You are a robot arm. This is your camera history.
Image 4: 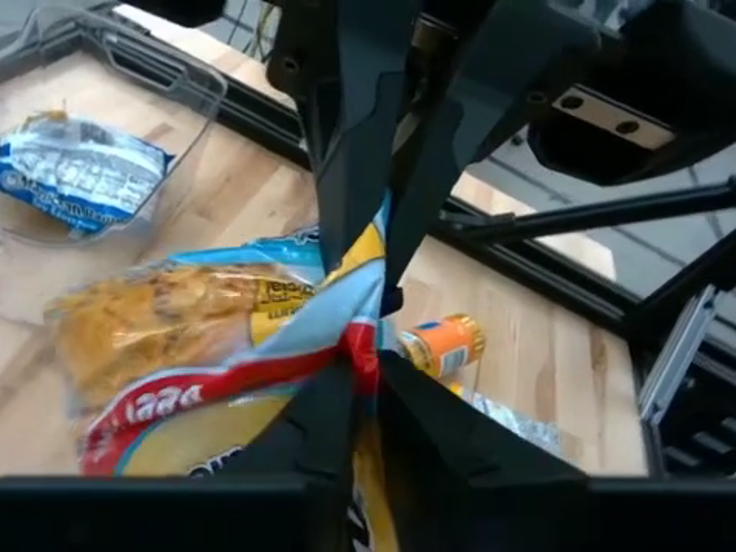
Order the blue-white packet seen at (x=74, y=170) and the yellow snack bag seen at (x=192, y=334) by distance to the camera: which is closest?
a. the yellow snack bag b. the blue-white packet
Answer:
a. the yellow snack bag
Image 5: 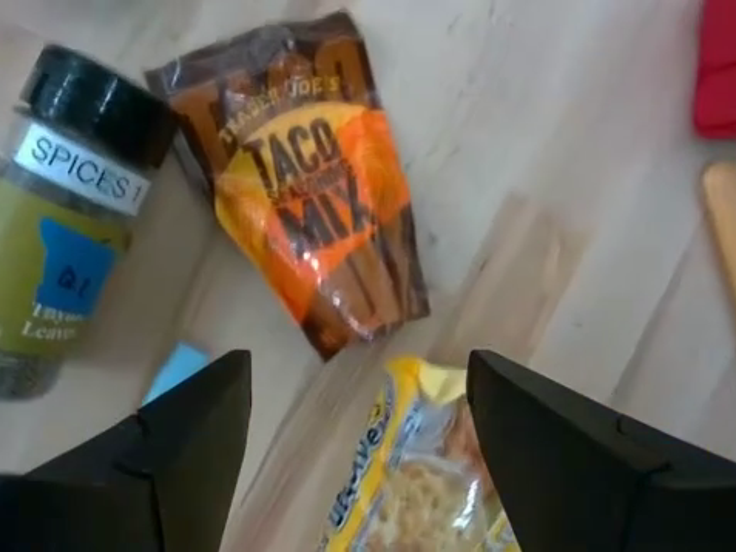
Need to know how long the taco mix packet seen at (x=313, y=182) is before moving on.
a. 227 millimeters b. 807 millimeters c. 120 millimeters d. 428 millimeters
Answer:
c. 120 millimeters
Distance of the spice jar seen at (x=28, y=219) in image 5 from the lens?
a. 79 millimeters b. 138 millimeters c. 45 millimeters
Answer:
b. 138 millimeters
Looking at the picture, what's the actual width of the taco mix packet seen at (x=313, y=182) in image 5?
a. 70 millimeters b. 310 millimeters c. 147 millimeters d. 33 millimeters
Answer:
a. 70 millimeters
